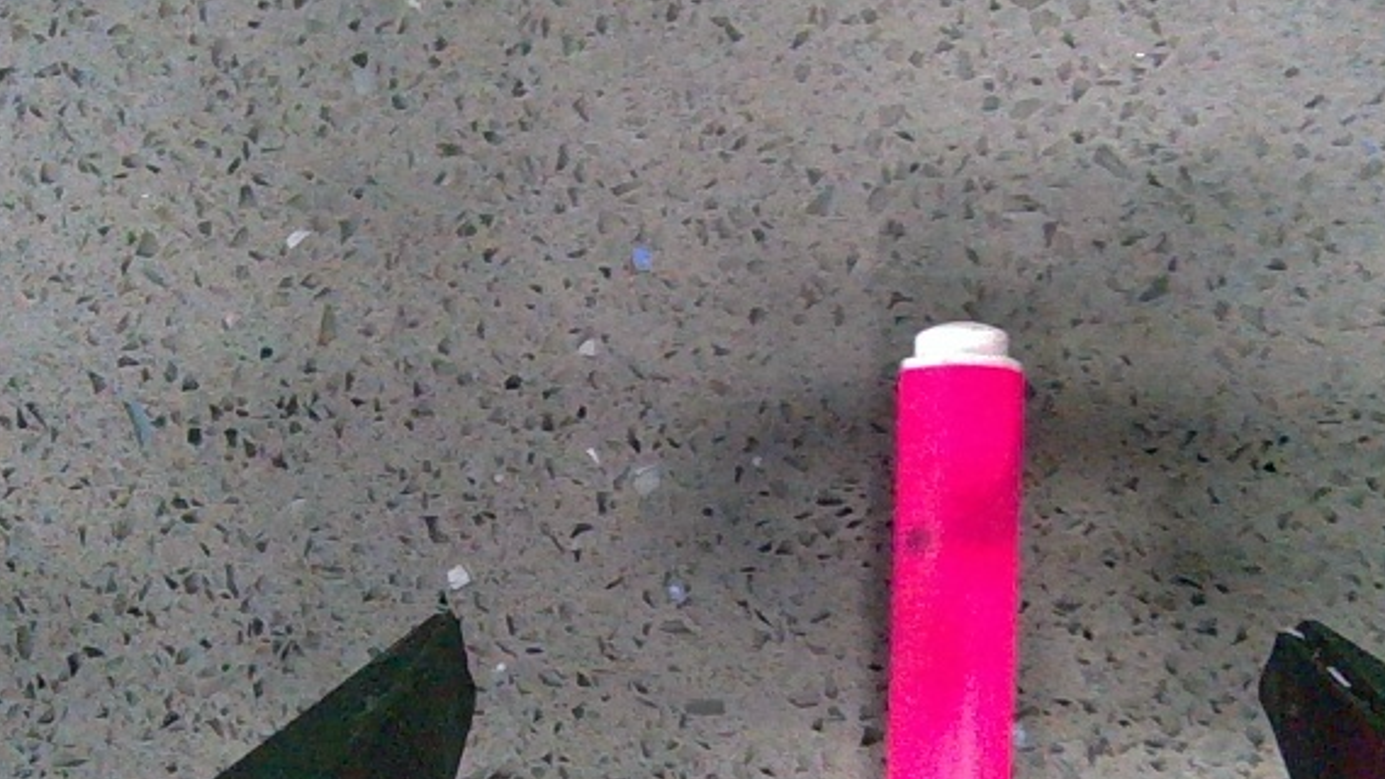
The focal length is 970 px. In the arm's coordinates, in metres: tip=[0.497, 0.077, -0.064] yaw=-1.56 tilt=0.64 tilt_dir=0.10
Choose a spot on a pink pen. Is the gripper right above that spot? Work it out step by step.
Pink pen: pixel (957, 665)
Going straight down, the gripper lands at: (840, 623)
Error right in the picture ≈ 0.015 m
Error up in the picture ≈ -0.003 m
Picture right, in the arm's axes = (cos(yaw), sin(yaw)) = (cos(-1.56), sin(-1.56)) = (0.011, -1.000)
Picture up, in the arm's axes = (-sin(yaw), cos(yaw)) = (1.000, 0.011)
Move = error right × picture right + error up × picture up = 0.015 × (0.011, -1.000) + (-0.003) × (1.000, 0.011) = (-0.003, -0.015) m
New position = tip + move = (0.497, 0.077) + (-0.003, -0.015) = (0.494, 0.062) m
Distance to move = √((-0.003)² + (-0.015)²) = 0.015 m
Lined up (within 0.02 m)? 0.015 < 0.02, so yes
